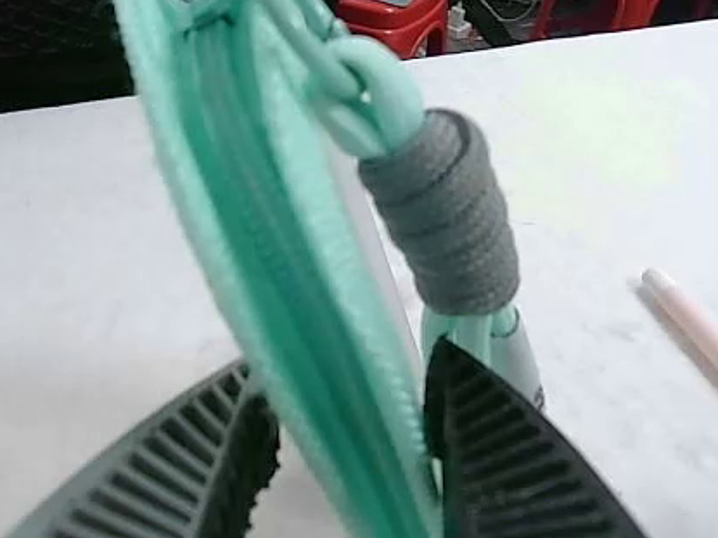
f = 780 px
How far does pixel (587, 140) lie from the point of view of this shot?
47.0 cm.
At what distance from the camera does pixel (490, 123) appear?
47.9 cm.
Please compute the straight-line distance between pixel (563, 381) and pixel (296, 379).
23.4 cm.
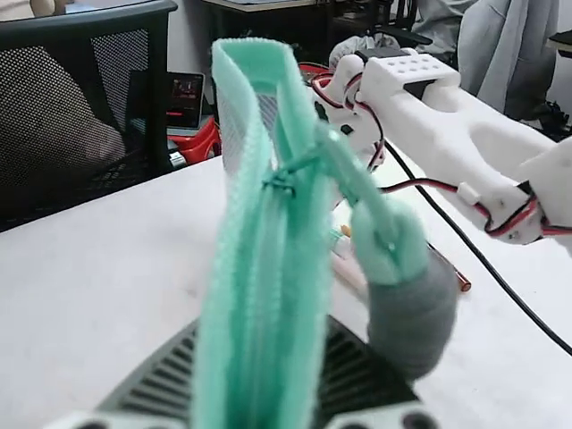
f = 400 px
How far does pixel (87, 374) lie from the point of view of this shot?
31.0 cm.
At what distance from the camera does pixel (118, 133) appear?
72.1 cm.
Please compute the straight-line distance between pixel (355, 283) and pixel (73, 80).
54.0 cm.
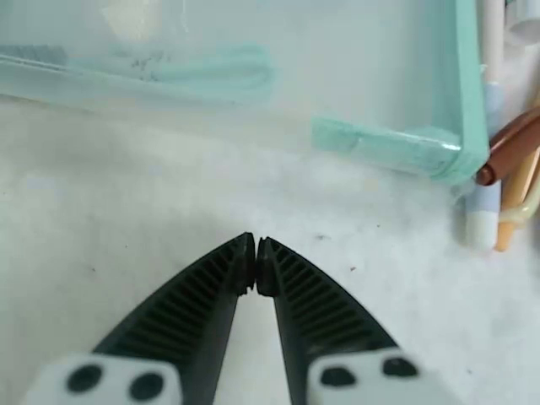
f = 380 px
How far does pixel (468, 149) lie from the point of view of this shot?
17.5 cm.
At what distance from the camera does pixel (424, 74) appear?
20.7 cm.
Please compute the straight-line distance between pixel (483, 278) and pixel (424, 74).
11.0 cm.
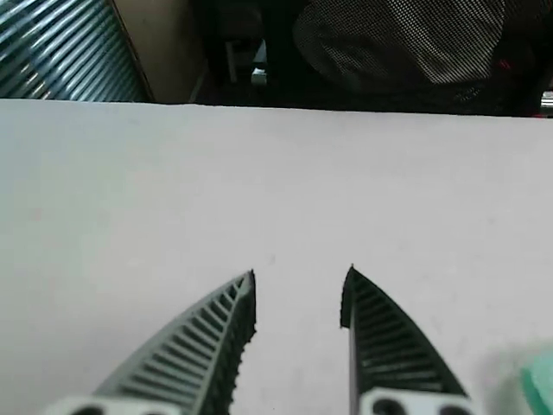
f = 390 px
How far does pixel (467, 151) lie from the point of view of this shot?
36.7 cm.
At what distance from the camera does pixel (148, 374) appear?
8.6 cm.
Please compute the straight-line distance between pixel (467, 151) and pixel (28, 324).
38.6 cm.
